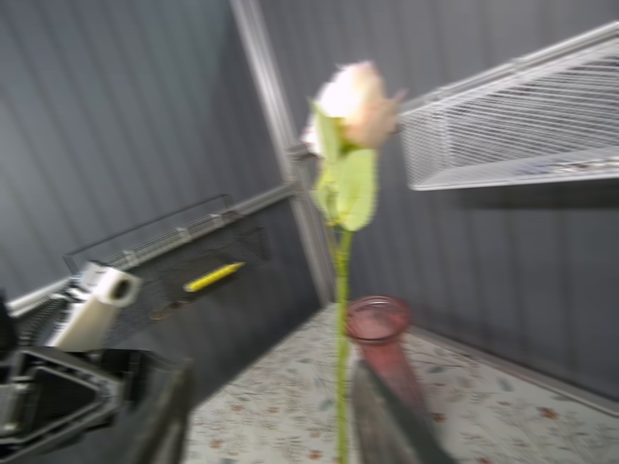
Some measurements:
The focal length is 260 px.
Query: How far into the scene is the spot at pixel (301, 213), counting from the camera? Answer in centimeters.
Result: 82.7 centimeters
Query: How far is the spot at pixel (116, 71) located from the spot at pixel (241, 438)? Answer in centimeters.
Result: 76.7 centimeters
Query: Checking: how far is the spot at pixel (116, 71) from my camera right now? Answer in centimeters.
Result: 50.6 centimeters
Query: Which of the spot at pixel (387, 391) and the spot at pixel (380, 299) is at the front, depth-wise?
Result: the spot at pixel (387, 391)
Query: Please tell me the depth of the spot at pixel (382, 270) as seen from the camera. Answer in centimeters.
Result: 72.0 centimeters
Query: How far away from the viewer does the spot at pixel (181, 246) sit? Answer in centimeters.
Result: 60.3 centimeters
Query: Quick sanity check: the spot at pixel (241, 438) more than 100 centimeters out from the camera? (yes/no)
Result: no
